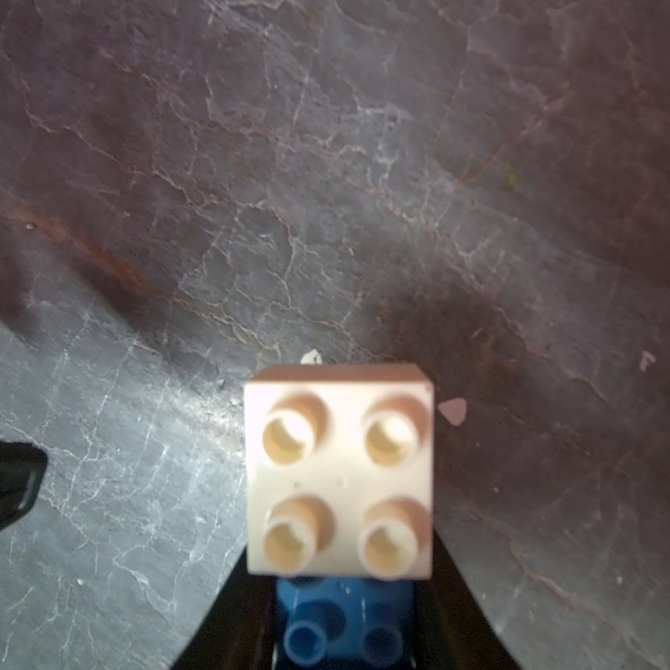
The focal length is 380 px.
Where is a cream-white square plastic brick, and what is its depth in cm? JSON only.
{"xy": [339, 424], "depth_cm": 6.2}
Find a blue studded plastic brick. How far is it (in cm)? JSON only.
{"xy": [343, 617], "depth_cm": 6.7}
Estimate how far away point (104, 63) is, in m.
0.12
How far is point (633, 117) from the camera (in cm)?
11.2
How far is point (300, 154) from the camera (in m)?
0.12
